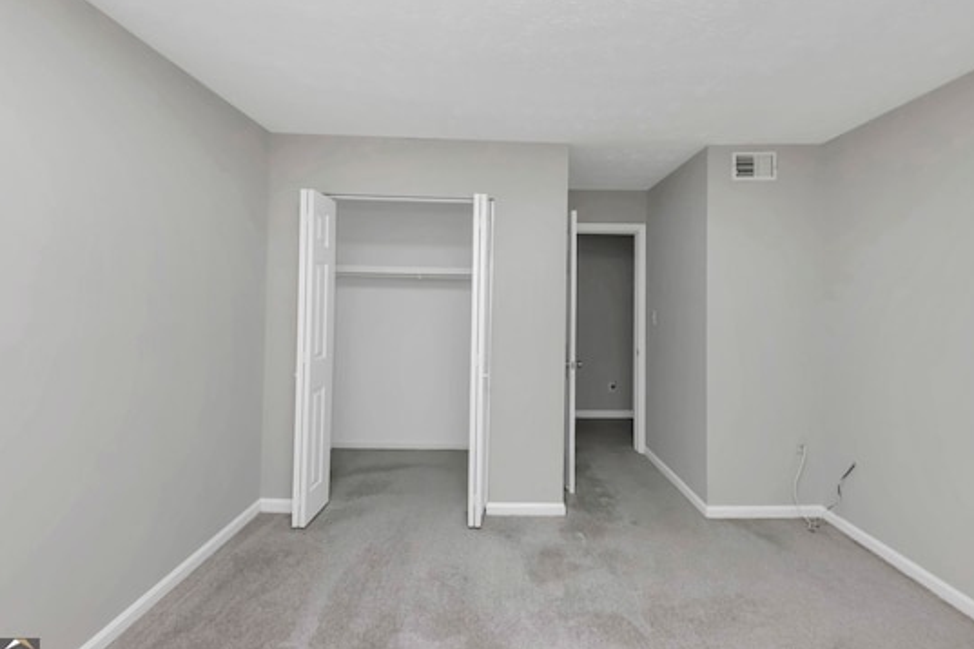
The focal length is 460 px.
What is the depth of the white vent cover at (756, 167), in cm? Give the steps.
Opposite edges: (732, 166), (776, 166)
Real size ≈ 31.6 cm
Apparent size = 776 - 732 = 44 px
Distance from the camera = focal length × real size / apparent size = 460 × 31.6 / 44 = 330.4 cm
